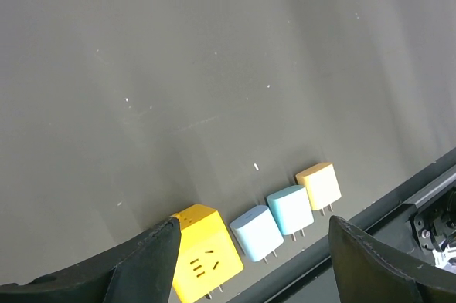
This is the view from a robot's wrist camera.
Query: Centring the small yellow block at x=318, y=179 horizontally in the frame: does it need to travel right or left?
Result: left
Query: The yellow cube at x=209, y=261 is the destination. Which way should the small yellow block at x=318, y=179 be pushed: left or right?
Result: left
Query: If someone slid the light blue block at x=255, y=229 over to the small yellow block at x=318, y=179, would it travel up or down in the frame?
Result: up
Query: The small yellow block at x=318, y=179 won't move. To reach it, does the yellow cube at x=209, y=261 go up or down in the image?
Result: up
